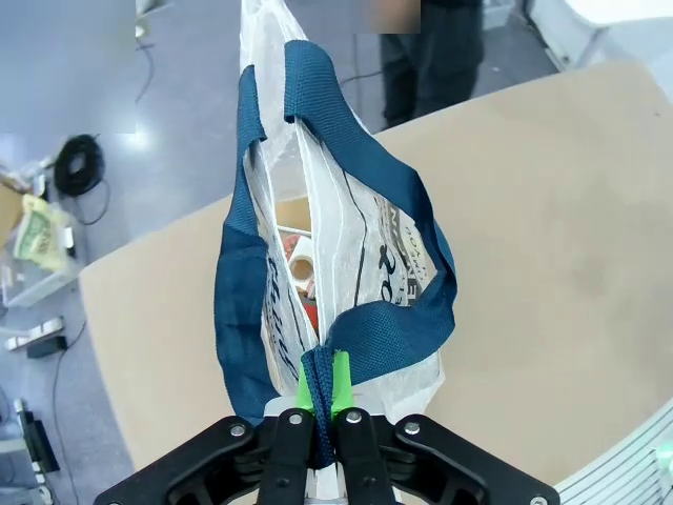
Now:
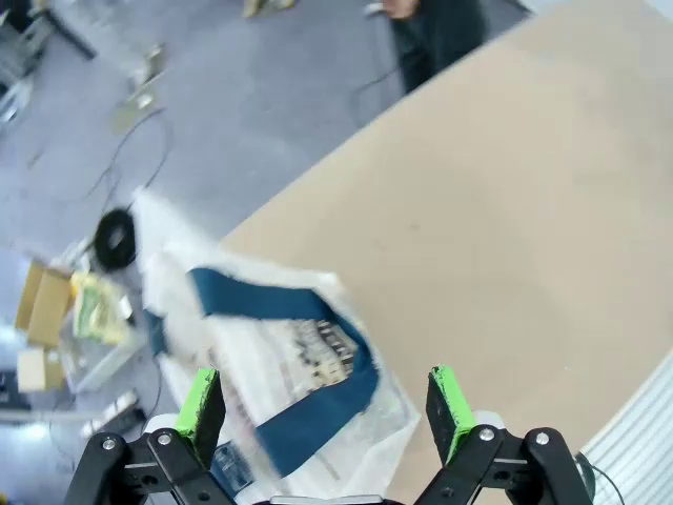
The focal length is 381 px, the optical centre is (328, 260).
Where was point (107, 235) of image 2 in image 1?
[69, 159]
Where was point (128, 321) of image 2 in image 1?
[69, 251]
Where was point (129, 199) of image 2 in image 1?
[100, 126]
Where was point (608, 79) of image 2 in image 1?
[592, 184]
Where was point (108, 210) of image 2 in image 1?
[76, 135]
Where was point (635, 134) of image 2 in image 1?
[596, 257]
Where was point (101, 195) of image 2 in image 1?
[75, 114]
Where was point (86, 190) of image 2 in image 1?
[63, 106]
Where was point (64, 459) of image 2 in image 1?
out of view
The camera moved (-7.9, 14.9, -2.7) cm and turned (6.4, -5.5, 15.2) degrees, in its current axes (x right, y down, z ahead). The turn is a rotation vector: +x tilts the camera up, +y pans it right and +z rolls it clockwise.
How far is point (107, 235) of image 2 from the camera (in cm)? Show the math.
In image 1: (69, 159)
Lens distortion: too large to triangulate
Depth by eye ≈ 196.9 cm
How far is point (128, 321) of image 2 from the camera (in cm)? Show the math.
In image 1: (69, 251)
Lens distortion: too large to triangulate
Depth by eye ≈ 171.2 cm
